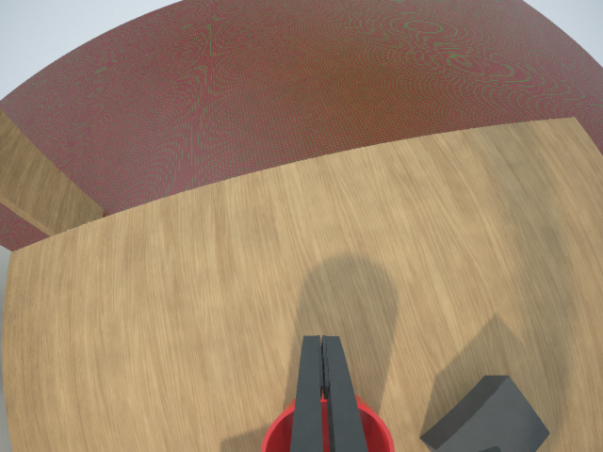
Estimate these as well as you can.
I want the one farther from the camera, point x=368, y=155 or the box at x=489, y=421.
point x=368, y=155
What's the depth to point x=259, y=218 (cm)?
33.4cm
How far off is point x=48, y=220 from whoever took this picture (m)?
0.990m
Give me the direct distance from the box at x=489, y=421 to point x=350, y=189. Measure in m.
0.286m
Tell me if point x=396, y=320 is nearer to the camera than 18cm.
no
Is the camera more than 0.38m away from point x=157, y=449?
no
